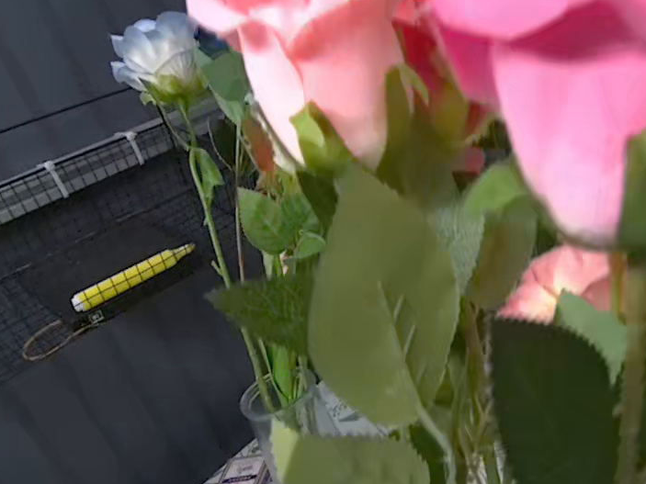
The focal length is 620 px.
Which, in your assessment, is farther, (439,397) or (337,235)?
(439,397)

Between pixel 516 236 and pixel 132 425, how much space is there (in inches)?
28.73

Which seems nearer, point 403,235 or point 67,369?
point 403,235

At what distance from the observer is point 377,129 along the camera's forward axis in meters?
0.166

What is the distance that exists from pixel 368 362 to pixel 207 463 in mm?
793

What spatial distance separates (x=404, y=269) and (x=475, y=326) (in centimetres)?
5.0

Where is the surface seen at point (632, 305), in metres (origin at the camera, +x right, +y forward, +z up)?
(0.073, 0.134, -0.013)

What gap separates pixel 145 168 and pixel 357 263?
69.0 centimetres

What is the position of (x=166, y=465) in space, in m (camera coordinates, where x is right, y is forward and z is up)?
(-0.200, 0.863, -0.282)

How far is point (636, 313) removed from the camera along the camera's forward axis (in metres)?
0.133

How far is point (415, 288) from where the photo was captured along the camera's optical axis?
16.8cm

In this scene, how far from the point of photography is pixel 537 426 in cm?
14.9

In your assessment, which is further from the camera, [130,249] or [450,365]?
[130,249]

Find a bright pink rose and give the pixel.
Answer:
(590,50)

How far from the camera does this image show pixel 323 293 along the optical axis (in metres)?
0.157

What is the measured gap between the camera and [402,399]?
172mm

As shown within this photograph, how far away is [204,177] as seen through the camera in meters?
0.558

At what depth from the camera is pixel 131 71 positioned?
0.582 metres
